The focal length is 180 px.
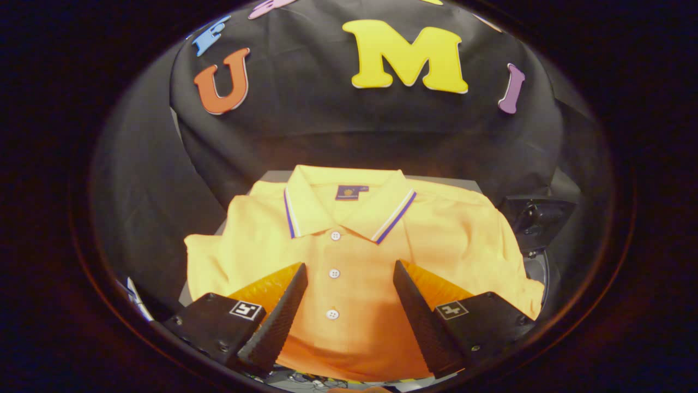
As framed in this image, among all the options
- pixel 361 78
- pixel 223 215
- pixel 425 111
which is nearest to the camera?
pixel 361 78

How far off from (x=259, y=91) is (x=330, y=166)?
0.417 m

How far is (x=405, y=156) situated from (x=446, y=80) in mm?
356

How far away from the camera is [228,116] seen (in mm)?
452

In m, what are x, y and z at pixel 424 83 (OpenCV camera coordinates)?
(0.207, -0.389, 0.373)

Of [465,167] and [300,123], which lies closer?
[300,123]

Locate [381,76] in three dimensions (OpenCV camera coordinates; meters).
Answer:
(0.079, -0.396, 0.374)

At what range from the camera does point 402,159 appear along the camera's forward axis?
1.983 ft

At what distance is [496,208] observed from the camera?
2.337 ft

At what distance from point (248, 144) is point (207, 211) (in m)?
0.477

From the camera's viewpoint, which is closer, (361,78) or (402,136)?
(361,78)

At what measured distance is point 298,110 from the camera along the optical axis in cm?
46.8

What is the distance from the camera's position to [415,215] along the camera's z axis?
0.187 meters

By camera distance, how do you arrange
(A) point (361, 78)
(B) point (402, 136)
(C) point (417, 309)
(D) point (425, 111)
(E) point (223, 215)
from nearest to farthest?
(C) point (417, 309) → (A) point (361, 78) → (D) point (425, 111) → (B) point (402, 136) → (E) point (223, 215)

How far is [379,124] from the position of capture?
505mm

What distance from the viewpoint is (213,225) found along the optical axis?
698 mm

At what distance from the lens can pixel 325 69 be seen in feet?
1.175

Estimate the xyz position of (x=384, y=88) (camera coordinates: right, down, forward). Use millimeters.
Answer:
(87, -366, 408)

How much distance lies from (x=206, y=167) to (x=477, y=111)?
119.1cm

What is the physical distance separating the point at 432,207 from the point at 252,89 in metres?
0.628

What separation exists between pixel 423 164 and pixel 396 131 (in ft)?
0.617

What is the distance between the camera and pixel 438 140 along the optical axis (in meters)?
0.530

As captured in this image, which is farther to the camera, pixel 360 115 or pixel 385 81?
pixel 360 115
